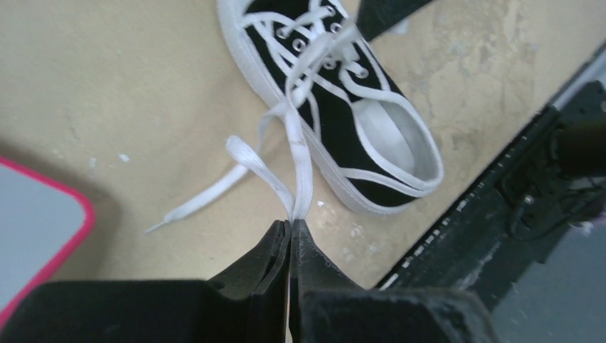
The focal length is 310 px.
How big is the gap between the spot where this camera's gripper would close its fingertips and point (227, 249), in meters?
0.13

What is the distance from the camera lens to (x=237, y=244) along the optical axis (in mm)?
259

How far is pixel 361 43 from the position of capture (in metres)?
0.23

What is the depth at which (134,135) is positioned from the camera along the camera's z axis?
238 millimetres

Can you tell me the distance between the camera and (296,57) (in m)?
0.23

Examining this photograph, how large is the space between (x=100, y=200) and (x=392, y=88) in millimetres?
234

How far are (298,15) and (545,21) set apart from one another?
326 millimetres

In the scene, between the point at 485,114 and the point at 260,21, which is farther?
the point at 485,114

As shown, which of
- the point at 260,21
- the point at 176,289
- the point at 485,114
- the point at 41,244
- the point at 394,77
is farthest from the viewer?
the point at 485,114

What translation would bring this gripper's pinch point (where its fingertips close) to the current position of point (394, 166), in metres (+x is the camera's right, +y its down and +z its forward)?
(0.069, -0.031, 0.067)

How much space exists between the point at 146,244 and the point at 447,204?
28.6 centimetres

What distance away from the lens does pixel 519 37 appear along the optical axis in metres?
0.35

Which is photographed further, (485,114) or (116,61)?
(485,114)

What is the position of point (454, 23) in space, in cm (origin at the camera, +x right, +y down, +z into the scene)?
(15.7, -16.1, 32.5)

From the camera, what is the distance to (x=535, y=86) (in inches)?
14.08

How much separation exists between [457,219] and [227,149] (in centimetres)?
24.2

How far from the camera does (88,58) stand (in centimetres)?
22.9

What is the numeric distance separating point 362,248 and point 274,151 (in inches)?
4.88

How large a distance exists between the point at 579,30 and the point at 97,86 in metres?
0.53

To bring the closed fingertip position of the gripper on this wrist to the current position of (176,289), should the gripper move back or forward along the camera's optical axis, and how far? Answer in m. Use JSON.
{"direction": "back", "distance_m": 0.116}

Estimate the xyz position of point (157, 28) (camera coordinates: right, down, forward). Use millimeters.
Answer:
(-120, -117, 243)

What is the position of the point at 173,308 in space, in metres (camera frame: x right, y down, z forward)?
(-0.014, 0.014, 0.031)

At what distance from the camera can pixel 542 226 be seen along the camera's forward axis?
0.34 metres

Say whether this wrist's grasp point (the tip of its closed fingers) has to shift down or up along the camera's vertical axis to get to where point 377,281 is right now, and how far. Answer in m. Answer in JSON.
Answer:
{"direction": "down", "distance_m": 0.078}

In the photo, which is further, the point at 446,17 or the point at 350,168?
the point at 446,17

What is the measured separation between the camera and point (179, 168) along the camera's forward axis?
24.7cm

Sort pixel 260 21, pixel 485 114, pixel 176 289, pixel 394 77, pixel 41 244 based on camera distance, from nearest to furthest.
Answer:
pixel 176 289 → pixel 41 244 → pixel 260 21 → pixel 394 77 → pixel 485 114
